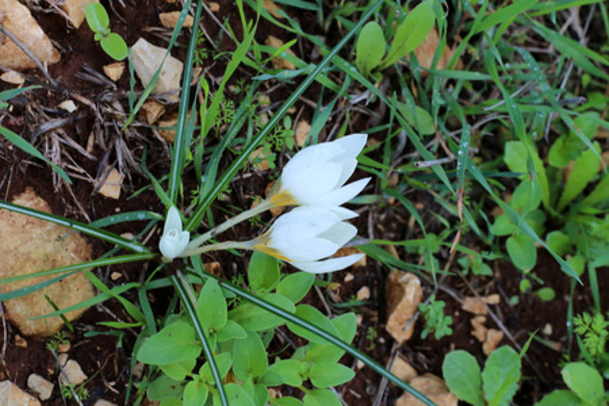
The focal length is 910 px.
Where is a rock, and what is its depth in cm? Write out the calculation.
Position in the image: (402, 303)
Edge pixels: (399, 343), (403, 272)
Span in pixels = sqrt((403 - 399)**2 + (343 - 272)**2) = 71 px
Real span ~ 2.9 cm
Distance = focal length * real span / span in pixels = 910 * 2.9 / 71 = 37.2 cm
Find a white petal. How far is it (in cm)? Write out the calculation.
Position in the image: (328, 264)
Edge pixels: (290, 263), (363, 256)
Span in pixels = sqrt((363 - 290)**2 + (263 - 256)**2) = 73 px
Real span ~ 2.3 cm
Distance = focal length * real span / span in pixels = 910 * 2.3 / 73 = 28.7 cm
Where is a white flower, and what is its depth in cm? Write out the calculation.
Position in the image: (309, 240)
Edge pixels: (253, 240), (363, 255)
Span in pixels = sqrt((363 - 253)**2 + (255 - 240)**2) = 111 px
Real span ~ 3.4 cm
Distance = focal length * real span / span in pixels = 910 * 3.4 / 111 = 27.9 cm
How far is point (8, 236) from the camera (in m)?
0.31
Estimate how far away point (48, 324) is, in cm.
31.0
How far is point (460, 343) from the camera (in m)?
0.39
